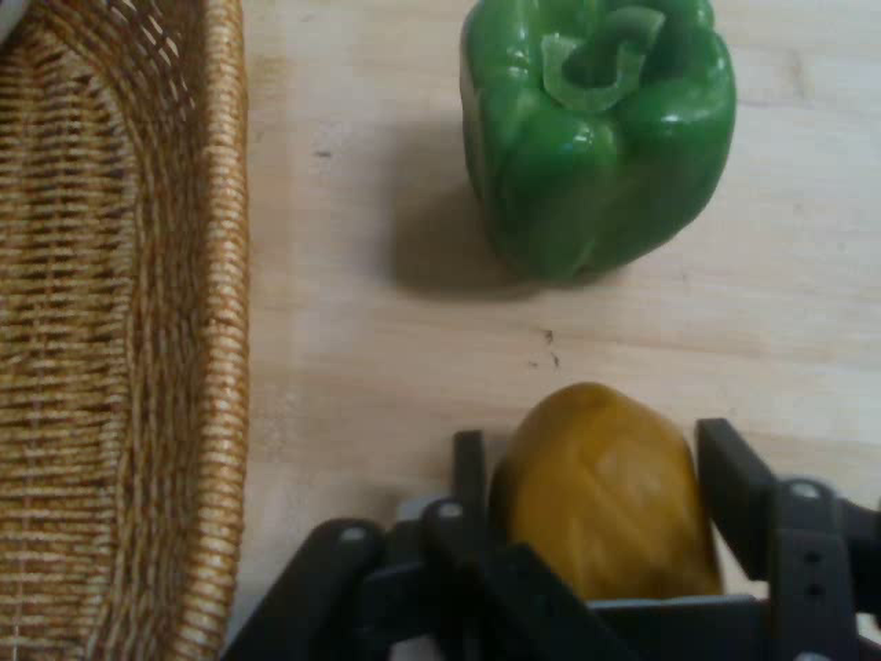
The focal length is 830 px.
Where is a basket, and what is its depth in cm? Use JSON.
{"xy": [125, 346], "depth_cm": 24.5}
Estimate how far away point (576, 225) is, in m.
0.228
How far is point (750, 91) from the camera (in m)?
0.299
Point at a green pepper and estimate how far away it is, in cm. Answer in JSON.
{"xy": [599, 131], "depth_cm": 20.5}
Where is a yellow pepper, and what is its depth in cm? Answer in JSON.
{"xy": [606, 497], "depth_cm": 15.6}
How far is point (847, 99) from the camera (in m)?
0.300
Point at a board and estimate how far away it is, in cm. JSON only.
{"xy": [359, 358], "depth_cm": 25.5}
